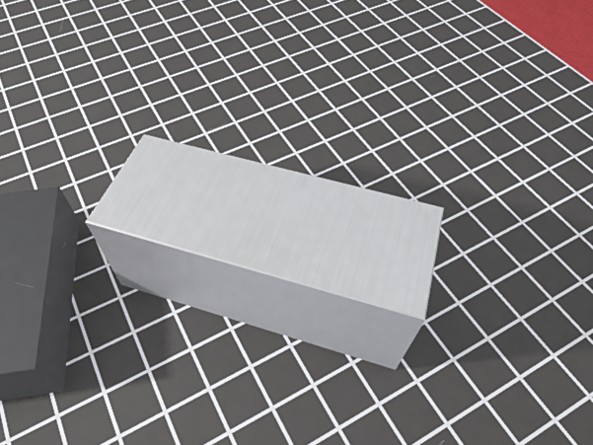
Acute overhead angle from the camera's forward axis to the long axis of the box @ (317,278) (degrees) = 75°
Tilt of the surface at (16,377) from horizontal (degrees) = 89°
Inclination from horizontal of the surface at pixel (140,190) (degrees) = 0°
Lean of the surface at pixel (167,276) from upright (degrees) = 0°
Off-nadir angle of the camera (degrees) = 35°
